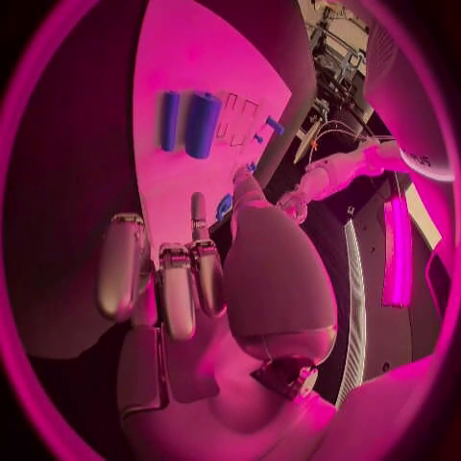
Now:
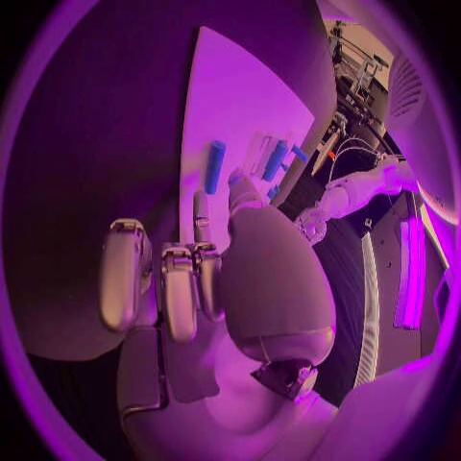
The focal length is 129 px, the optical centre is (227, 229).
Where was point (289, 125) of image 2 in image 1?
[262, 92]
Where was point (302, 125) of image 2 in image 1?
[277, 96]
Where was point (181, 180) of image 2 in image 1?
[136, 134]
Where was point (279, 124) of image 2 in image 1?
[250, 88]
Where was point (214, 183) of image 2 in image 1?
[172, 138]
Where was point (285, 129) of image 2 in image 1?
[258, 95]
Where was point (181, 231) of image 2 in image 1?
[143, 200]
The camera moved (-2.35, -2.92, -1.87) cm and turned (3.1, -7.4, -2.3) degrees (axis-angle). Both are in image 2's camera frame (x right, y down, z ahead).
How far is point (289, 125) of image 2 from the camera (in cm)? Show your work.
Same point in image 1: (262, 92)
Lens distortion: too large to triangulate
Depth ~ 20.2 cm
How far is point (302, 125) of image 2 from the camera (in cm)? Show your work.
Same point in image 1: (277, 96)
Lens distortion: too large to triangulate
Depth ~ 23.9 cm
